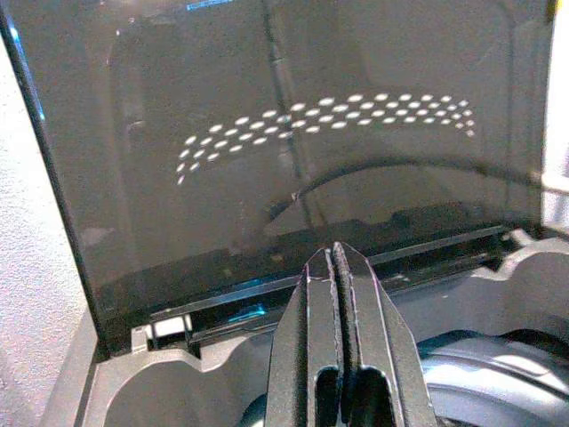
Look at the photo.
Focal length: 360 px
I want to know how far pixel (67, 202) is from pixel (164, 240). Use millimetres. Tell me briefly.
The distance of pixel (67, 202) from pixel (164, 240) is about 72 mm.
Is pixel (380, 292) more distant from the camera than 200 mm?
no
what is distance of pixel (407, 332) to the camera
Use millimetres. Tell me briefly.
Pixel (407, 332) has a depth from the camera of 76 mm.
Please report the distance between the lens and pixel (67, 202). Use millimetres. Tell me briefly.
The camera sees pixel (67, 202) at a depth of 249 mm.
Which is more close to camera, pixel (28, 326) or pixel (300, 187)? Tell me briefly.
For pixel (28, 326) versus pixel (300, 187), closer to the camera is pixel (300, 187).
